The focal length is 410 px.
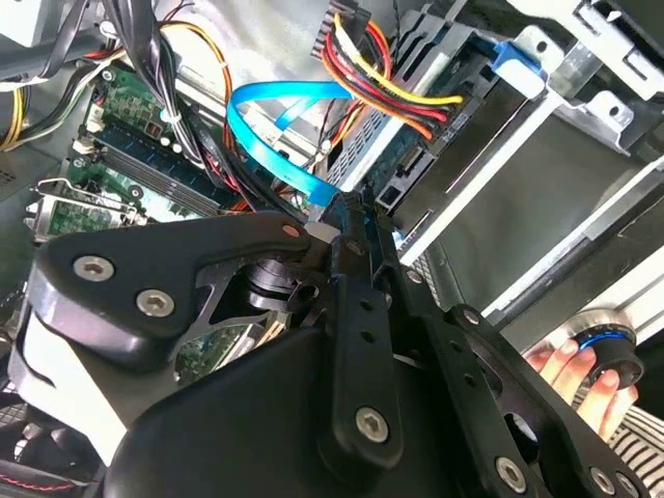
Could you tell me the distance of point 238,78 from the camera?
0.934 ft

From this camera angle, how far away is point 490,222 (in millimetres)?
245

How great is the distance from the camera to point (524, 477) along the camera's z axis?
6.6cm

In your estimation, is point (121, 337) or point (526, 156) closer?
point (121, 337)

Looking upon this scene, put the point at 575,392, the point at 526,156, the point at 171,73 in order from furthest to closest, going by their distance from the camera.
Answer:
the point at 575,392, the point at 526,156, the point at 171,73

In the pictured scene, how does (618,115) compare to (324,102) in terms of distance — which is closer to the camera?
(618,115)

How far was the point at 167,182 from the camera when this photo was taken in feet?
0.934

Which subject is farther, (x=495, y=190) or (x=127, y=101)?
(x=127, y=101)

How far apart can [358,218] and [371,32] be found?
0.291 ft

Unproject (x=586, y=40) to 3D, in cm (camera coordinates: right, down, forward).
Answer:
(7.5, -6.0, 11.9)

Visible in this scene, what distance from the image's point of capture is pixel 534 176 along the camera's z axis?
224 mm

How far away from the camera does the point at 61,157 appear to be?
1.020 feet

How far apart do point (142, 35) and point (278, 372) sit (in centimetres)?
16.5

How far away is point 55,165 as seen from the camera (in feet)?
1.006

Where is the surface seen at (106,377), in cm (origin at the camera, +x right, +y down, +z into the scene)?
(-3.5, 2.0, 6.4)

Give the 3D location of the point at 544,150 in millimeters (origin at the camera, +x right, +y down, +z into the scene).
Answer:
(119, -53, 226)

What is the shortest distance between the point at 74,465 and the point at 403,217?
29.5 centimetres

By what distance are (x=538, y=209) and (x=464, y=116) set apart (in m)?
0.097

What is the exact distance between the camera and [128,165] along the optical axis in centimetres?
27.9

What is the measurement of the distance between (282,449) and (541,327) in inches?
5.79

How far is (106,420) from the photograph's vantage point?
0.061 meters

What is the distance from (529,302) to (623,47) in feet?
0.310

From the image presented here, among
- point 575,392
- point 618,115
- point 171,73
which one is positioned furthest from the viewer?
point 575,392
